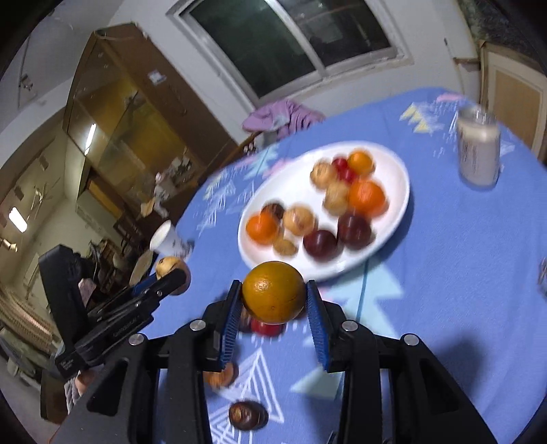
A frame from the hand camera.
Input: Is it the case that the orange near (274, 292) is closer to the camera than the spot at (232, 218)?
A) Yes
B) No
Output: A
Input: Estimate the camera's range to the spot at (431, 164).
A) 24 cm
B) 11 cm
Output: A
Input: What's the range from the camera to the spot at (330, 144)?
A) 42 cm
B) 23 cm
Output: A
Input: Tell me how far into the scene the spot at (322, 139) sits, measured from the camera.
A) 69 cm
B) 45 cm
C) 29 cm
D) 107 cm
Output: B
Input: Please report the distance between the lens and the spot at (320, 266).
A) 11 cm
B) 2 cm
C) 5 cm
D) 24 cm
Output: D
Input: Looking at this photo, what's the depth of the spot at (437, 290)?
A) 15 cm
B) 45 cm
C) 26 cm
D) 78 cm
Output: A
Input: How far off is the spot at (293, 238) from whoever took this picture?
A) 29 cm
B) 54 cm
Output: A
